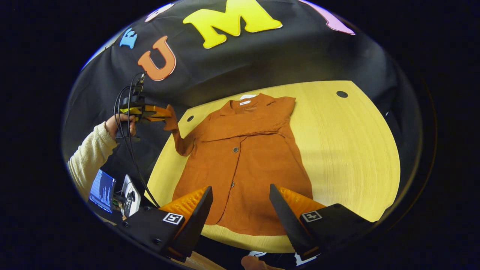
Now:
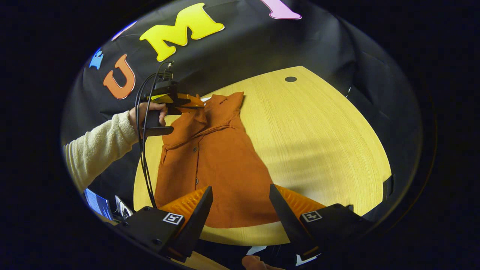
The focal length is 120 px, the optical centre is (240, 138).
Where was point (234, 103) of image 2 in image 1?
[285, 109]
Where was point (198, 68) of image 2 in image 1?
[249, 62]
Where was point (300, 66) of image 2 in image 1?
[351, 82]
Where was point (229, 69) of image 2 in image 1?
[282, 70]
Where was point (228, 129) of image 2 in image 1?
[276, 135]
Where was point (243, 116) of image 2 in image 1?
[294, 124]
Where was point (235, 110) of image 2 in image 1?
[286, 116]
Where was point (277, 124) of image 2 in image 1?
[327, 141]
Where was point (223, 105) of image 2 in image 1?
[271, 108]
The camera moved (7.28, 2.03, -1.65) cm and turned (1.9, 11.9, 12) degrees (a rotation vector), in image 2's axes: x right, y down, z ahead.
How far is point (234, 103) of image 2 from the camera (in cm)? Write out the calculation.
In image 1: (285, 109)
Lens distortion: too large to triangulate
Estimated depth ≈ 43.5 cm
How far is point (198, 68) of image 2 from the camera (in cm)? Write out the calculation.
In image 1: (249, 62)
Lens distortion: too large to triangulate
Estimated depth ≈ 45.3 cm
